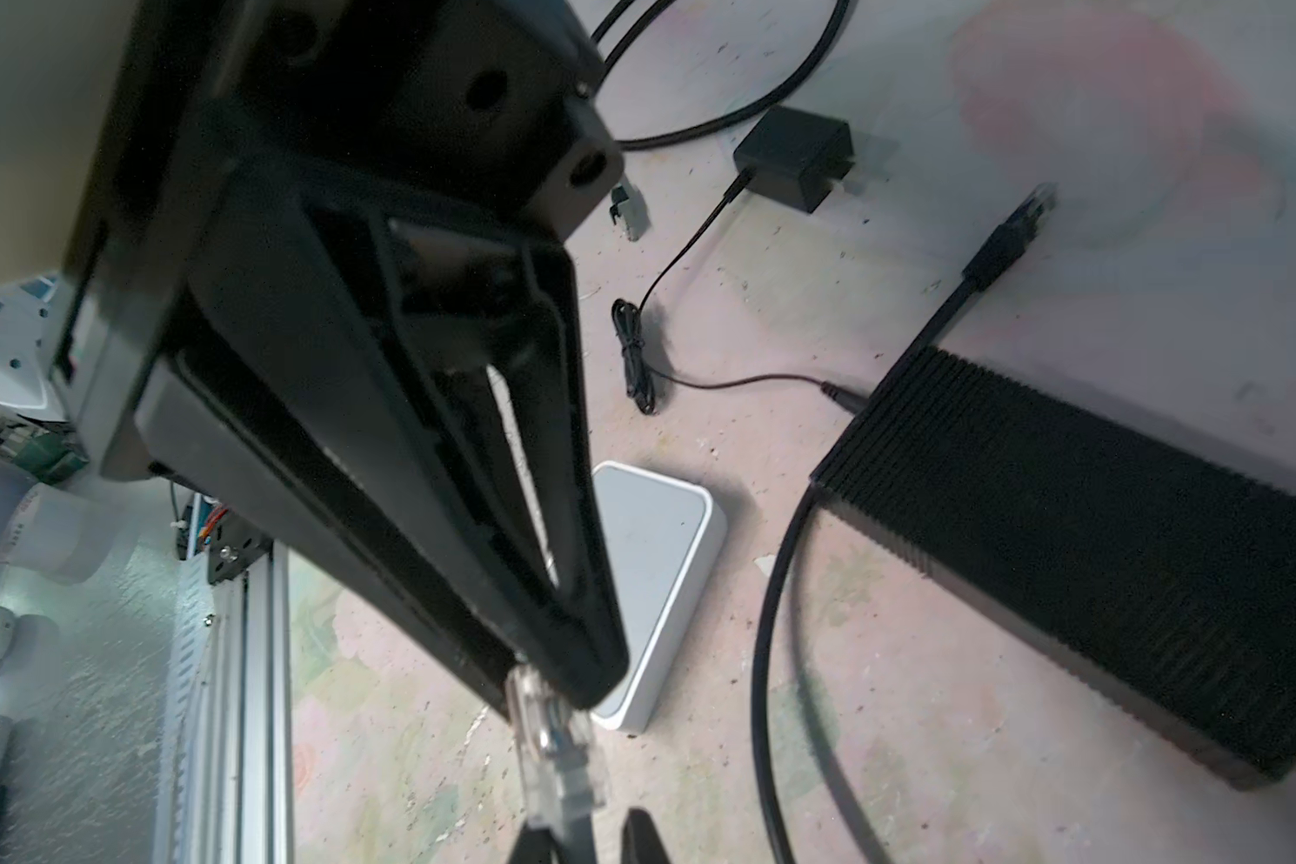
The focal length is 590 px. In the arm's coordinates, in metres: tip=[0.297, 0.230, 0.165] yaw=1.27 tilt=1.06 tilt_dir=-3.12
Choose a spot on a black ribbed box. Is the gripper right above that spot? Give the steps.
Black ribbed box: pixel (1129, 573)
Going straight down, the gripper lands at: (778, 846)
Gap right in the image ≈ 0.116 m
Gap up in the image ≈ 0.063 m
Image right, in the arm's axes = (cos(yaw), sin(yaw)) = (cos(1.27), sin(1.27)) = (0.296, 0.955)
Image up, in the arm's axes = (-sin(yaw), cos(yaw)) = (-0.955, 0.296)
Move = gap right · image right + gap up · image up = 0.116 · (0.296, 0.955) + 0.063 · (-0.955, 0.296) = (-0.026, 0.129) m
Target = tip + move = (0.297, 0.230) + (-0.026, 0.129) = (0.271, 0.359) m
Distance to move = √((-0.026)² + 0.129²) = 0.132 m
Lined up (within 0.02 m)? 0.132 ≥ 0.02, so no
